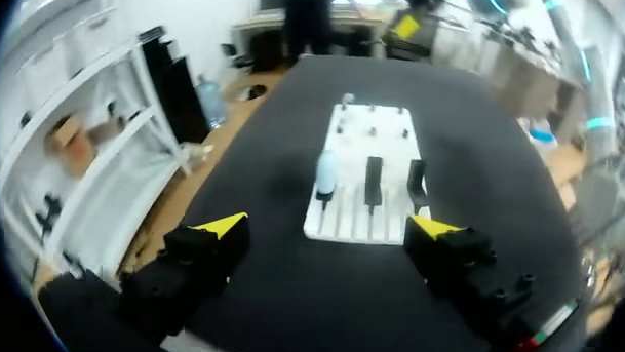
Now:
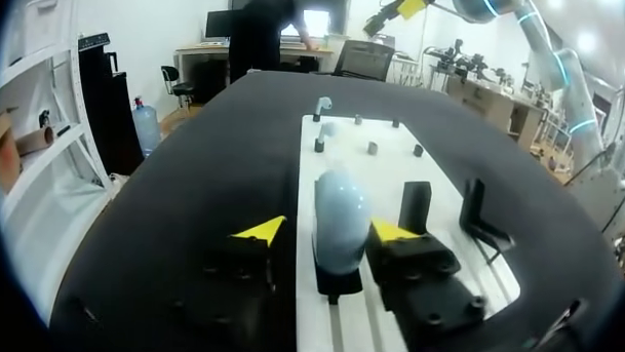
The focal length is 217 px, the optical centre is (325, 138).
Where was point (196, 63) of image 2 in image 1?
[253, 36]
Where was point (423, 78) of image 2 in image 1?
[475, 46]
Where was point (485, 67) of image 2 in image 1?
[533, 39]
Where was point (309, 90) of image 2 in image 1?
[346, 78]
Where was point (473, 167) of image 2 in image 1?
[452, 149]
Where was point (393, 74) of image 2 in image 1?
[444, 42]
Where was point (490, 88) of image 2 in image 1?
[535, 63]
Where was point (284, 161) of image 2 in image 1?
[314, 140]
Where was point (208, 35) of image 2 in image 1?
[262, 8]
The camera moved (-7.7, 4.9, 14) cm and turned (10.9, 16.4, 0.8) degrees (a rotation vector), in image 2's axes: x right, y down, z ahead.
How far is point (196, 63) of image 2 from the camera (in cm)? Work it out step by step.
Same point in image 1: (253, 36)
Lens distortion: too large to triangulate
Estimated depth ≈ 212.7 cm
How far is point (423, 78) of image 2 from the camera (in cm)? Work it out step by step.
Same point in image 1: (475, 46)
Lens distortion: too large to triangulate
Estimated depth ≈ 251.5 cm
